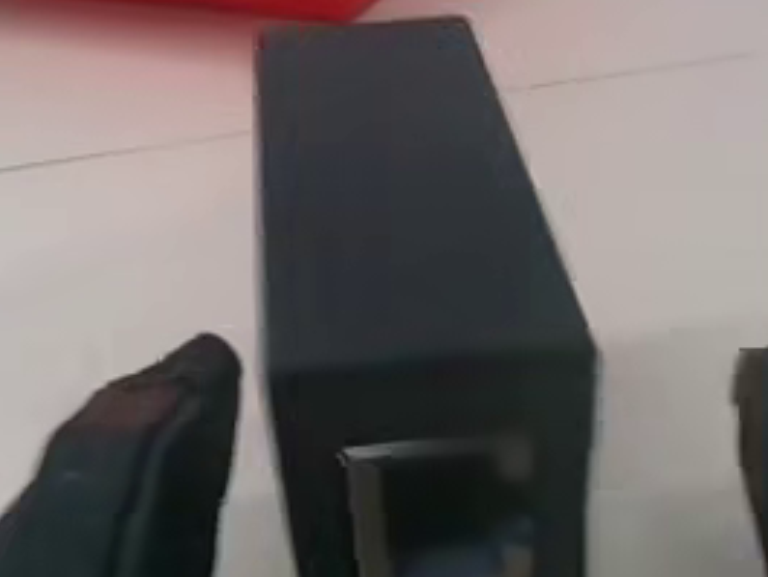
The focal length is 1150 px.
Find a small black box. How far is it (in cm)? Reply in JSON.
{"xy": [421, 314], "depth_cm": 7.5}
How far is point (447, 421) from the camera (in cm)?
7.4
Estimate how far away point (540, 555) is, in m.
0.08
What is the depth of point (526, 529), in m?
0.08
